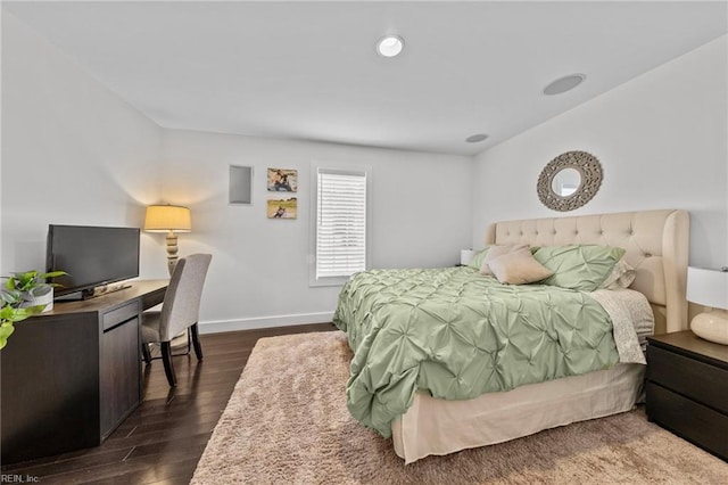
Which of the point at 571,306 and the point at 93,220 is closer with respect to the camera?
the point at 571,306

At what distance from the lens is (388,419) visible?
131 cm

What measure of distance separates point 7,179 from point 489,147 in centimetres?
463

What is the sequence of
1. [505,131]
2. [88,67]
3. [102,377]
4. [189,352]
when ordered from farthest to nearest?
[505,131], [189,352], [88,67], [102,377]

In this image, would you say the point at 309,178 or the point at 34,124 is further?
the point at 309,178

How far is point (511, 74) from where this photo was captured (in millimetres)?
2164

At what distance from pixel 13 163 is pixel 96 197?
67 cm

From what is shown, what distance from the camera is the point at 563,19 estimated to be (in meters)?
1.62

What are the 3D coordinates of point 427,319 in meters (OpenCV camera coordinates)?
(0.33, 0.40, 1.43)

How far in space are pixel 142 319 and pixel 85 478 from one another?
1099 mm

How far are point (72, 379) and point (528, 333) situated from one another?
8.37ft

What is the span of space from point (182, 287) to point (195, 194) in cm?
162

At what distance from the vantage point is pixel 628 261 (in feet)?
7.24

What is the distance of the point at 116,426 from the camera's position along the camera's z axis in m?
1.70

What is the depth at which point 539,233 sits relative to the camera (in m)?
3.00

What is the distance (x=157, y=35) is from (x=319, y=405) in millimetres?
2679

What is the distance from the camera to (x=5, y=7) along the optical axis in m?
1.55

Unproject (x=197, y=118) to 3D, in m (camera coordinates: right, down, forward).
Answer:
(-1.83, -1.35, 2.99)

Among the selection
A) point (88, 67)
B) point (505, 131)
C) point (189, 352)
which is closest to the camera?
point (88, 67)

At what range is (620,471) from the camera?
4.38 feet

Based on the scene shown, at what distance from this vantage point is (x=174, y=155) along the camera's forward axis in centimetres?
327

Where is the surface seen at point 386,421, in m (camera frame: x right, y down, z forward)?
(0.11, 0.87, 1.32)

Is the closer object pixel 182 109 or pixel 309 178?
pixel 182 109
